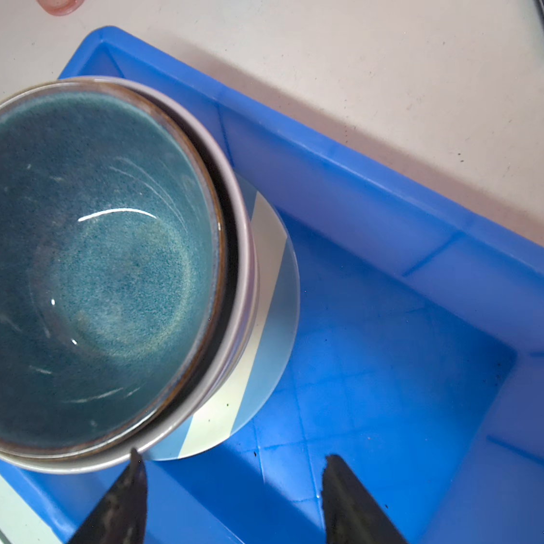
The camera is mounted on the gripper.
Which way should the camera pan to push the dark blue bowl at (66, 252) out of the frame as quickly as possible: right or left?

right

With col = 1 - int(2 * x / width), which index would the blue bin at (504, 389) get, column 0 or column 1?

column 0

